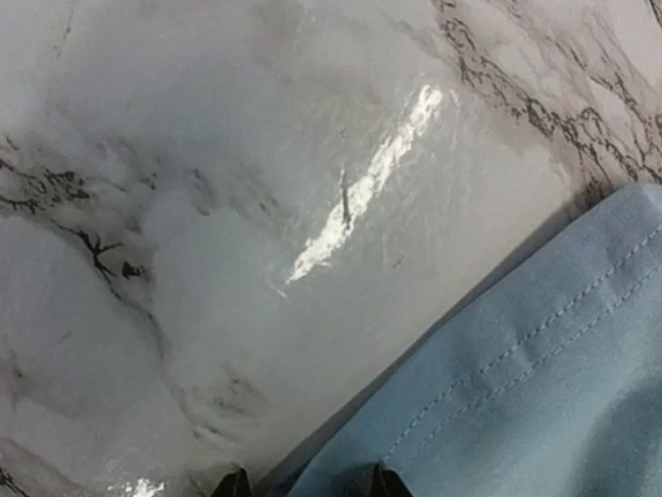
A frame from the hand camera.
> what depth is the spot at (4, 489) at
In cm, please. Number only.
8.2
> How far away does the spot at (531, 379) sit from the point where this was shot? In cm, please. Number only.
9.0
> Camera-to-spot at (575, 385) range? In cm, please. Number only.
9.2
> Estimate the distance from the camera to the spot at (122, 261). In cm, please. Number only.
8.2
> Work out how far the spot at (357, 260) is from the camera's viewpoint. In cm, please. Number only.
9.1
